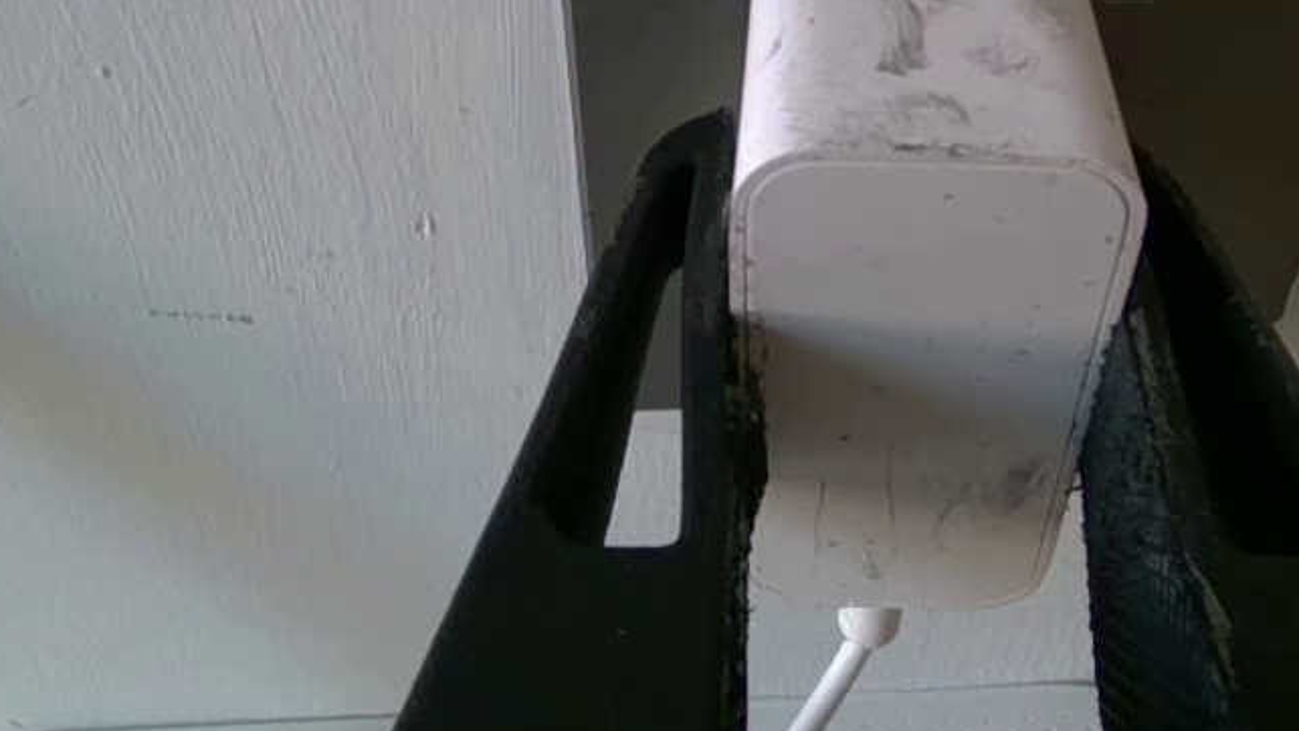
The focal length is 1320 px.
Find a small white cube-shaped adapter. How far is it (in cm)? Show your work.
Location: (938, 215)
Edge pixels: (731, 221), (1139, 235)
Span in the image = √((1139 - 731)² + (235 - 221)²) = 408 px
Real span ≈ 3.0 cm
Depth = focal length × real span / span in the image = 1320 × 3.0 / 408 = 9.7 cm
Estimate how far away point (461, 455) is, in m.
0.179
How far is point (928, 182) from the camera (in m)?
0.094
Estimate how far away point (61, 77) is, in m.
0.150
